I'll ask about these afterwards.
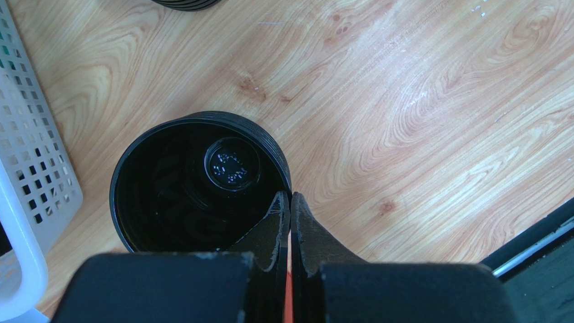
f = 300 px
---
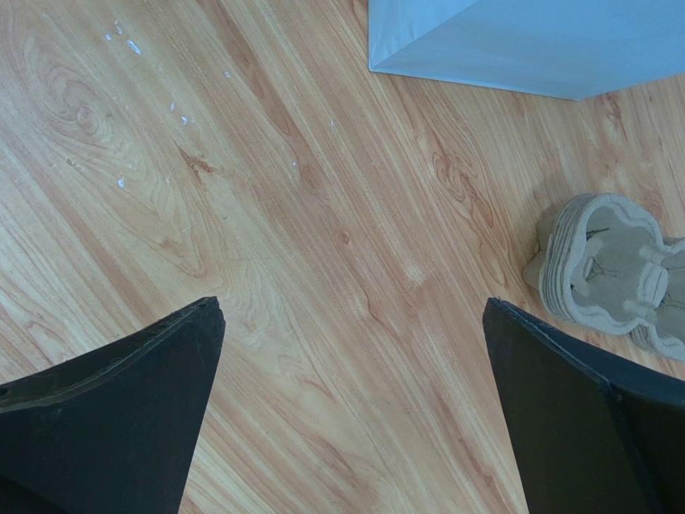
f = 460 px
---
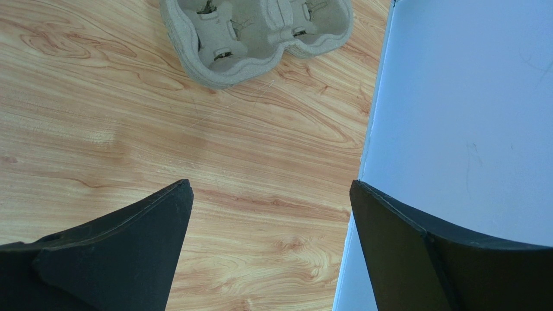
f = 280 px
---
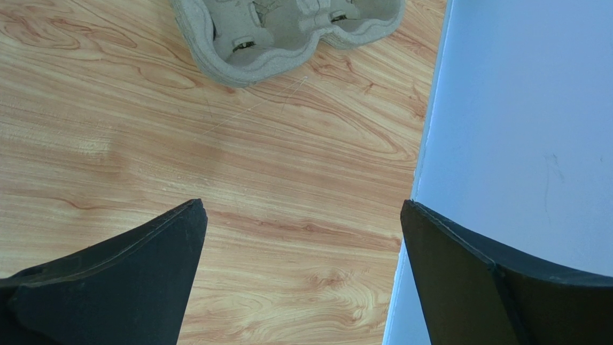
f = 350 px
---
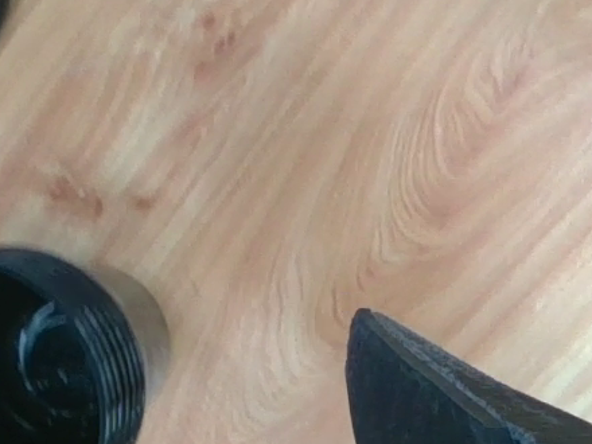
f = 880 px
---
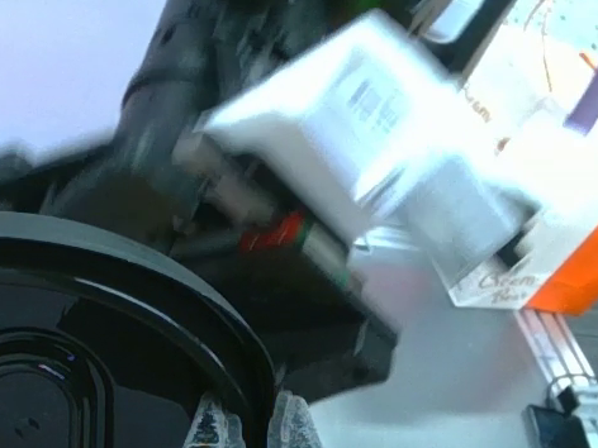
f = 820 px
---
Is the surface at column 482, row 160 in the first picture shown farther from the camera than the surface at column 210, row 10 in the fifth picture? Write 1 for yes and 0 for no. 0
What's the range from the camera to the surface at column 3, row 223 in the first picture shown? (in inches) roughly 6.7 in
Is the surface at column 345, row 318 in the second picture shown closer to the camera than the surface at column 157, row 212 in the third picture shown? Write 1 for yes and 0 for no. 0
